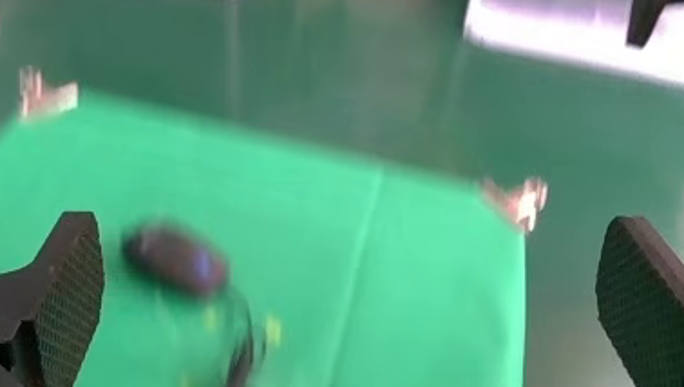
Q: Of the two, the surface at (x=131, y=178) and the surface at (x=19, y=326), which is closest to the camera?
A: surface at (x=19, y=326)
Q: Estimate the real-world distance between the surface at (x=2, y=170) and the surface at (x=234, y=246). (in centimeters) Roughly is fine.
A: 26
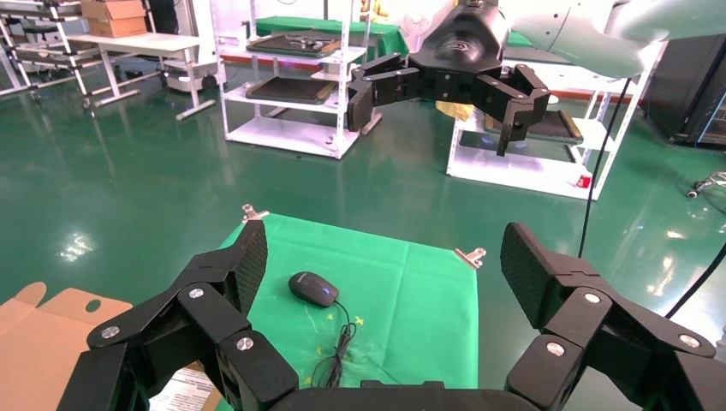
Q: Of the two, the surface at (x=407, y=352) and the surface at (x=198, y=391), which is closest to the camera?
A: surface at (x=198, y=391)
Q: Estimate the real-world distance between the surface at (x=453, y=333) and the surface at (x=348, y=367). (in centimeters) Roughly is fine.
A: 21
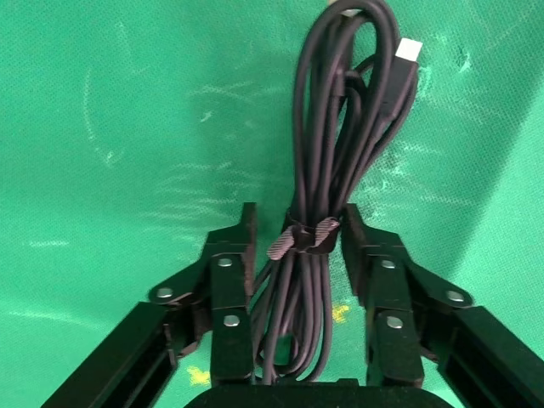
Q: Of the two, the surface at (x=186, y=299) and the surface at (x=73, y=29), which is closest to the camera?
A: surface at (x=186, y=299)
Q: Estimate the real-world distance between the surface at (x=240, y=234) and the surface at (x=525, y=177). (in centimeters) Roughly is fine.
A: 14
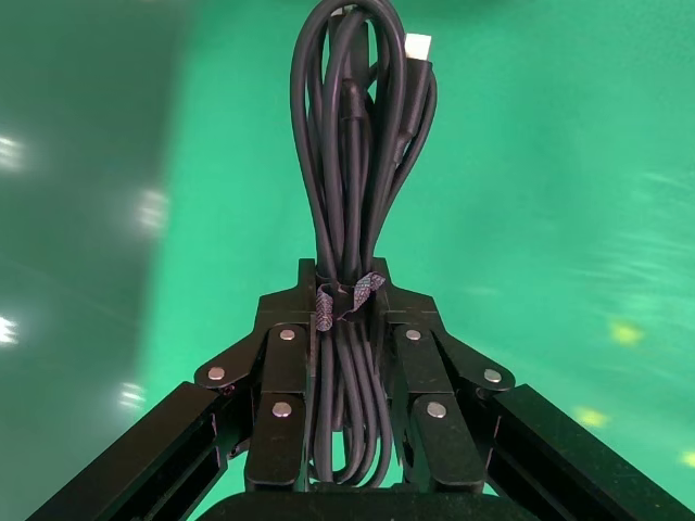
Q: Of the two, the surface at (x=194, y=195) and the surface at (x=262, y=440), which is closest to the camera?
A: surface at (x=262, y=440)
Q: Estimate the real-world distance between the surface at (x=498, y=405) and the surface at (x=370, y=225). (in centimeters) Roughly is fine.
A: 7
